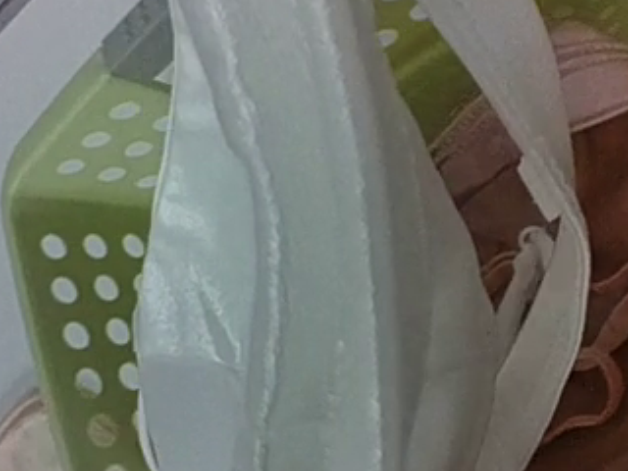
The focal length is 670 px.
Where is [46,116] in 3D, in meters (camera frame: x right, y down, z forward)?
(-0.076, -0.035, 0.180)

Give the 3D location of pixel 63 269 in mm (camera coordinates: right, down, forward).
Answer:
(-76, 10, 196)

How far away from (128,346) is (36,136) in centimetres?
7.0

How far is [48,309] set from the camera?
0.187m

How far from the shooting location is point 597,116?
141 millimetres

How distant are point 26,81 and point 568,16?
28.5cm

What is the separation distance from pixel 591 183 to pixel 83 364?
147 millimetres

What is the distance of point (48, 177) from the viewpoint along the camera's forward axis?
194mm

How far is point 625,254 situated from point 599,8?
71 mm

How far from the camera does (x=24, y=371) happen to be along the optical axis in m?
0.334

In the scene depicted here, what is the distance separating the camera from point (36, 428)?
32.1cm

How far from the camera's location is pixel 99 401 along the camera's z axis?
0.608 ft

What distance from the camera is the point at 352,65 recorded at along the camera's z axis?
6.7cm

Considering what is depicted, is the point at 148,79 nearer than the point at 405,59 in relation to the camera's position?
Yes

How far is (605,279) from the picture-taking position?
0.147m

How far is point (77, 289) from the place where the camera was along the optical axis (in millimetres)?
197

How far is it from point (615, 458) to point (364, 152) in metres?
0.112

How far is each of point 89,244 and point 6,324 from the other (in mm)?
179

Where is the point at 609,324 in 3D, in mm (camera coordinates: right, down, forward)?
(68, 19, 144)
